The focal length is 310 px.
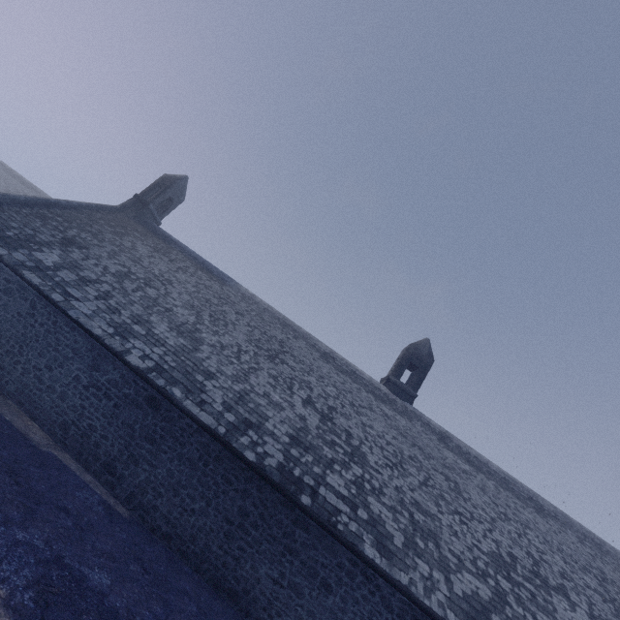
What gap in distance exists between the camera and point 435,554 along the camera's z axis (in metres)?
9.52

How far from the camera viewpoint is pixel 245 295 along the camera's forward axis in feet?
58.5

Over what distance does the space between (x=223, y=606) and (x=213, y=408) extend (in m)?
4.88

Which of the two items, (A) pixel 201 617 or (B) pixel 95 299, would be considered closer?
(A) pixel 201 617

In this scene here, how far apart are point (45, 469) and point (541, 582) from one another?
15759mm

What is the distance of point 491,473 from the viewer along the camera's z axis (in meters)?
15.2

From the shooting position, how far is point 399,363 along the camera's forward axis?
17.4m

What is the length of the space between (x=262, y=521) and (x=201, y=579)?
76.7 inches

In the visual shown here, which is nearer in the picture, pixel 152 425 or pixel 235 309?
pixel 152 425

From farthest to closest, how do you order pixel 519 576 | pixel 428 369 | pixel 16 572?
pixel 428 369 > pixel 519 576 > pixel 16 572

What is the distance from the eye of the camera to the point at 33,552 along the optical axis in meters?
5.37

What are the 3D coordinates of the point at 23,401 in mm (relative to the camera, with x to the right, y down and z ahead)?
(-8672, 2773, 9391)

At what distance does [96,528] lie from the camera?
23.0 feet

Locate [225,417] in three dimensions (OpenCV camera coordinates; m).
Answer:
(-2.71, 3.43, 9.92)

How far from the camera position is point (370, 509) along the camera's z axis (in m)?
9.70

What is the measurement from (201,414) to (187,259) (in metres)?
11.1

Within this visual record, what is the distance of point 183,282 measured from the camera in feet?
50.8

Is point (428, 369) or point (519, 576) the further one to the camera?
point (428, 369)

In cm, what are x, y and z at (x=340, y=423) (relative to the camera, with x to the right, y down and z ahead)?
(123, 460, 1252)

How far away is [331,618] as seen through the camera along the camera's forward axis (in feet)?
26.1

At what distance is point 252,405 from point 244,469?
223 centimetres

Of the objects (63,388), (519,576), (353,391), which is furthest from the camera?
(353,391)

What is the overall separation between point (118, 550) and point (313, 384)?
853 cm
